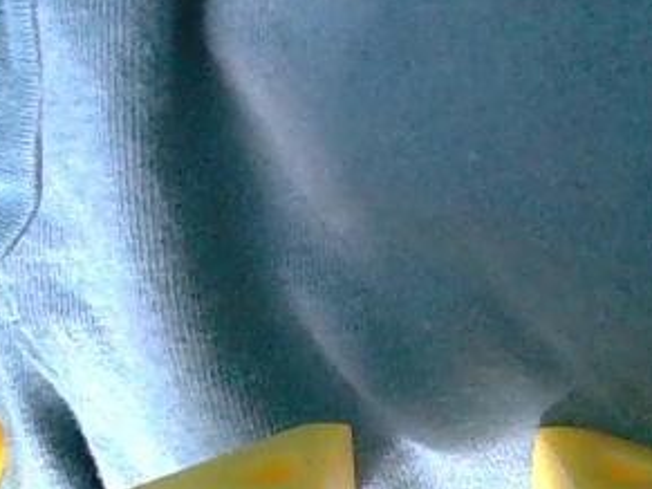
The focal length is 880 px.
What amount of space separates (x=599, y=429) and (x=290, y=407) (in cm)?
3.9

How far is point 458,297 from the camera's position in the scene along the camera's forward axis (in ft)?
0.294

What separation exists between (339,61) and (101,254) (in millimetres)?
44

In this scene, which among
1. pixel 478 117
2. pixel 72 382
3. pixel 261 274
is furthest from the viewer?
pixel 72 382

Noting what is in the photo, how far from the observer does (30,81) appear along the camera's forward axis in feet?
0.404

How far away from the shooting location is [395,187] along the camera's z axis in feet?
0.296

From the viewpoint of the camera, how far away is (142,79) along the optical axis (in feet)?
0.342

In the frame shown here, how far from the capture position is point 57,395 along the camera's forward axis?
14.5 cm

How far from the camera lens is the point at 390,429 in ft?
0.328

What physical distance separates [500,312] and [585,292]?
0.010 meters

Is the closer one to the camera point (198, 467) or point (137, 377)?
point (198, 467)

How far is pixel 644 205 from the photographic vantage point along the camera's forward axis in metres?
0.073

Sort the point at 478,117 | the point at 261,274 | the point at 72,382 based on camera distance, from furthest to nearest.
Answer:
the point at 72,382
the point at 261,274
the point at 478,117

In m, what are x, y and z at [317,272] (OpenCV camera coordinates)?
(-0.001, 0.003, 0.103)

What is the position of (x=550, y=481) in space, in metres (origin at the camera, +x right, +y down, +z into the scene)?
(0.021, 0.022, 0.083)

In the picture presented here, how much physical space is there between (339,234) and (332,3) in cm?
2.6

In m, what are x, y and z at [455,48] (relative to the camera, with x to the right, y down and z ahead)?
(0.012, -0.018, 0.080)

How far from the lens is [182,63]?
104mm

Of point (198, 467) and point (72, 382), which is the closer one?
point (198, 467)

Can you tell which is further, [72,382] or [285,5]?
[72,382]

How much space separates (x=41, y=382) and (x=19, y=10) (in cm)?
6.0

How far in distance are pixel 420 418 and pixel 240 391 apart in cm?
2.5

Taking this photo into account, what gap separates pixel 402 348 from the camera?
9.6 cm
